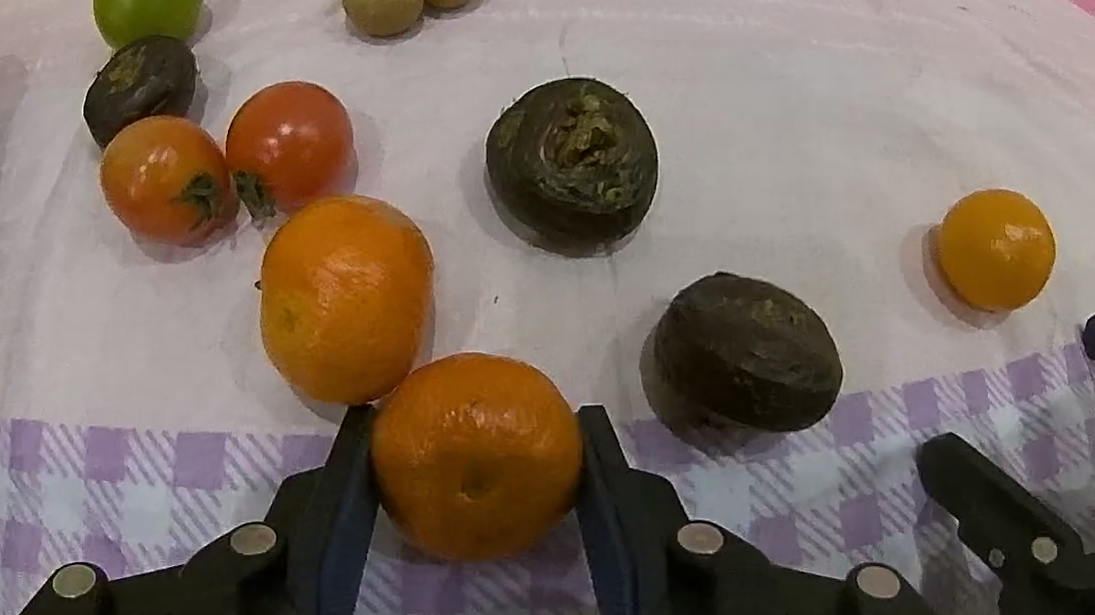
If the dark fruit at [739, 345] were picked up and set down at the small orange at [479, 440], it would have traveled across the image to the left.
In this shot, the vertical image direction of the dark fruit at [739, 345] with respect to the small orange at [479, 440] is up.
